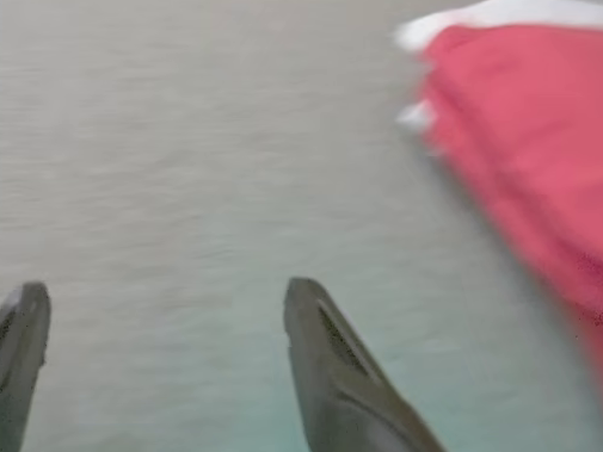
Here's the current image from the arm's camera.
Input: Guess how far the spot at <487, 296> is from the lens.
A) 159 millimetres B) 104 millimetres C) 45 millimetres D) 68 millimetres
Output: A
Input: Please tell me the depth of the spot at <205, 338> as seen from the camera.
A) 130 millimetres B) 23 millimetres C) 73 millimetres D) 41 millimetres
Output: A
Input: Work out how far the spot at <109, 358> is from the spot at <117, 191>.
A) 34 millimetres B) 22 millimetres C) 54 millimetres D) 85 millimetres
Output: C
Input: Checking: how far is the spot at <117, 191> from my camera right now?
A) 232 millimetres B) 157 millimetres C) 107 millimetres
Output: B
